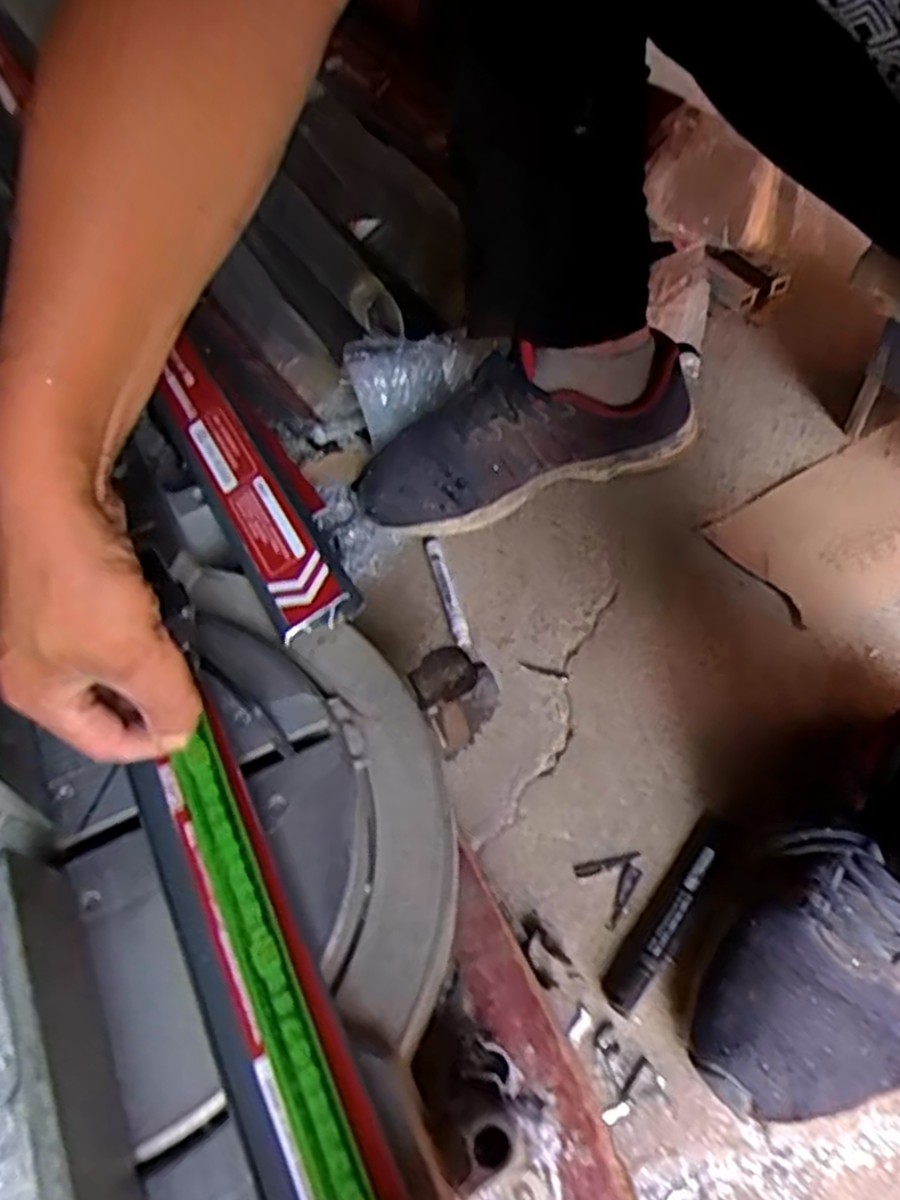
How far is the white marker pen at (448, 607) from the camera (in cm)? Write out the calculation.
Opposite edges: (433, 538), (472, 661)
True size parallel to the image plane ≈ 9.7 cm
Size in the image = √((472 - 433)² + (661 - 538)²) = 129 px
Focal length ≈ 830 px
Distance = focal length · true size / size in the image = 830 · 9.7 / 129 = 62.4 cm
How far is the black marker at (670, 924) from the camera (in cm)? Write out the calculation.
Opposite edges: (727, 822), (611, 1007)
True size parallel to the image plane ≈ 12.7 cm
Size in the image = √((727 - 611)² + (1007 - 822)²) = 218 px
Distance = focal length · true size / size in the image = 830 · 12.7 / 218 = 48.4 cm
